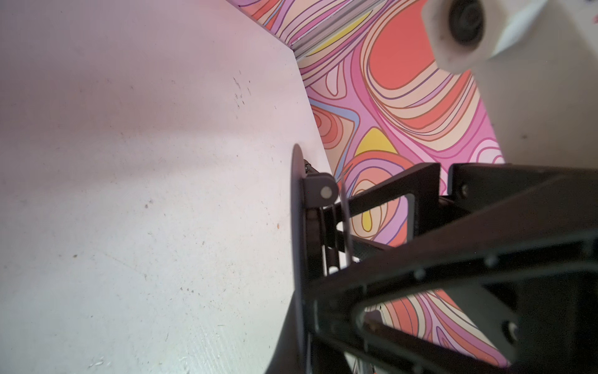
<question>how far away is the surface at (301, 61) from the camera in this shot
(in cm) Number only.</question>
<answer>66.3</answer>
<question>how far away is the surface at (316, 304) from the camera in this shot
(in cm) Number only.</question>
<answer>6.7</answer>
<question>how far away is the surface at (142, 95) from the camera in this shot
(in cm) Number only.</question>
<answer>20.6</answer>
